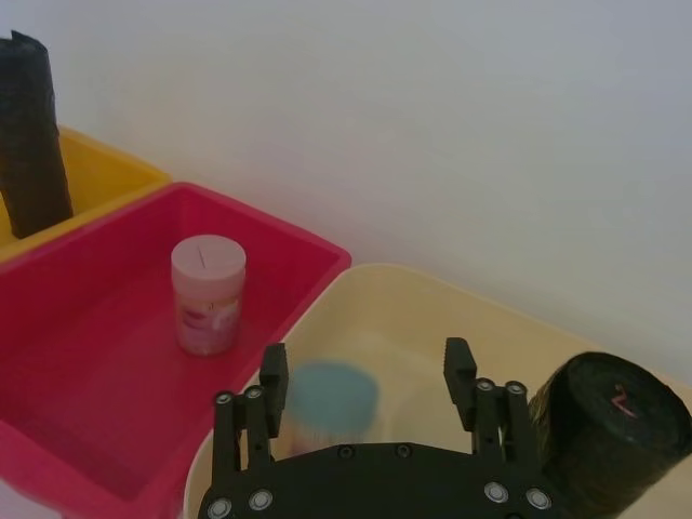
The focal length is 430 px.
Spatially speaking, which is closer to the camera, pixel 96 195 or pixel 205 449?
pixel 205 449

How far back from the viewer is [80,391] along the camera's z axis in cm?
28.0

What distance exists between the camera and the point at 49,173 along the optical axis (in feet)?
1.16

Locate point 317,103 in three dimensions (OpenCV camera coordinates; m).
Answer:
(-0.026, -0.142, 0.389)

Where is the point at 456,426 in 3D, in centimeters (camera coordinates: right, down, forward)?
(8.6, 13.0, 33.0)

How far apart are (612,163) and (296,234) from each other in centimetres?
25.8

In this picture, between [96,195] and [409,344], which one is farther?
[96,195]

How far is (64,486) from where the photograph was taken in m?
0.18

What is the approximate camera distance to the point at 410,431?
0.32 m

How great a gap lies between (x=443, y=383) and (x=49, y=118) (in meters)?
0.39

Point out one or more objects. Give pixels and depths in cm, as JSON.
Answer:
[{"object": "garbage bag", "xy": [610, 416], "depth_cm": 14.7}]

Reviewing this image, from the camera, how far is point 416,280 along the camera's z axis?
351 millimetres

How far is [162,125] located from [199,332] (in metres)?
0.27

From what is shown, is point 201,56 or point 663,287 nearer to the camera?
point 663,287

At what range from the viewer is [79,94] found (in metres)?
0.48

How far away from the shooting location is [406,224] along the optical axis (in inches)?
16.32

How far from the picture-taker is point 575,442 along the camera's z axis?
153mm

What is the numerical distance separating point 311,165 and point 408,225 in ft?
0.36
